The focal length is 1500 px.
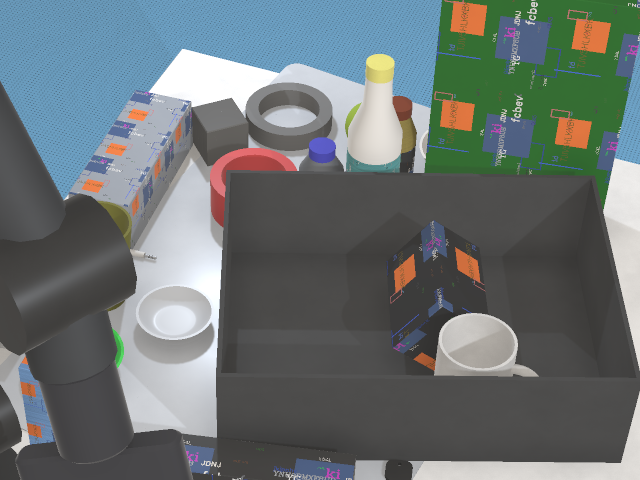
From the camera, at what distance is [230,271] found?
1658mm

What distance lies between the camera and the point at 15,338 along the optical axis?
100.5cm

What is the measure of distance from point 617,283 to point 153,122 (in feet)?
1.912

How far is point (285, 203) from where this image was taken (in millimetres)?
1641

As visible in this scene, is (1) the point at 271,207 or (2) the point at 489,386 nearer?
(2) the point at 489,386

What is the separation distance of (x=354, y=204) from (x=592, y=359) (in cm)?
30.6

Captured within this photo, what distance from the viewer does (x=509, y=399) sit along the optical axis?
4.660 feet

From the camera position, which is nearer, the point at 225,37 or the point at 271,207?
the point at 271,207

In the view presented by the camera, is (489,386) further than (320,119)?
No

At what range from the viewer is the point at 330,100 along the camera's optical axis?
1.908 meters

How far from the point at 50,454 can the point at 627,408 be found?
23.58 inches

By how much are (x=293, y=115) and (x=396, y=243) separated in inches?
11.11

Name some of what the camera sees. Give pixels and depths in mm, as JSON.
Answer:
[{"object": "cube", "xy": [218, 129], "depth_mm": 1773}]

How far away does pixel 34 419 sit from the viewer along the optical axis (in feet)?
4.513

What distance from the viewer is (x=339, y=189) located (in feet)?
5.344

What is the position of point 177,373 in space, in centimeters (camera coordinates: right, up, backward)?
(-14.8, -13.9, -155.6)

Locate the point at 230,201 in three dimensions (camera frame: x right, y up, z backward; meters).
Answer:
(-0.097, 0.042, -1.620)

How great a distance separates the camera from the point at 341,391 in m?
1.409
